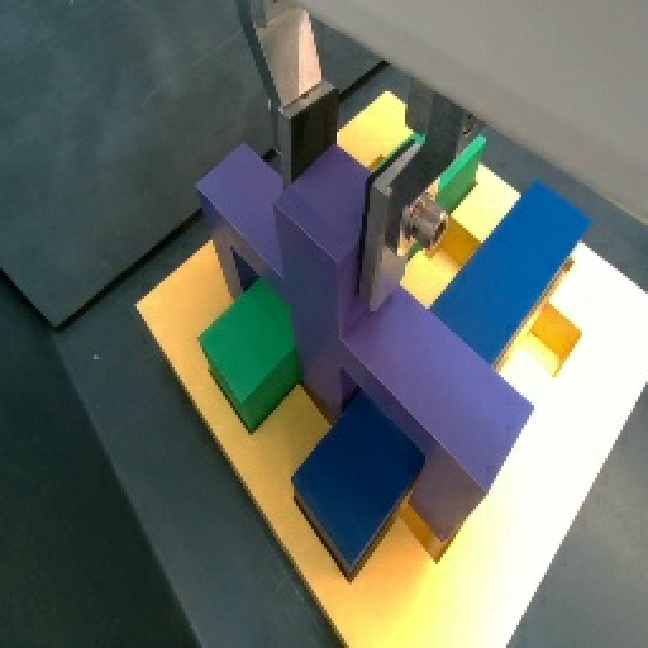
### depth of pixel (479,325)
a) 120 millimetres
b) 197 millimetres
b

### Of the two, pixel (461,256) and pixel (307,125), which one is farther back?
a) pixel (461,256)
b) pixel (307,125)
a

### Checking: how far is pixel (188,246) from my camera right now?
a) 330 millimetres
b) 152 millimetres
a

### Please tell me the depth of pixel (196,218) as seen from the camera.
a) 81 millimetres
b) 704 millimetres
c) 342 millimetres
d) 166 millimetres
c

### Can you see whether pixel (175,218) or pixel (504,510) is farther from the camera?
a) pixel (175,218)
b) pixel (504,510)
a

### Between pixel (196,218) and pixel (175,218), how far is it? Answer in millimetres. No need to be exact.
19 millimetres

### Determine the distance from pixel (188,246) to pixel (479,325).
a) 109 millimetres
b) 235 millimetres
b

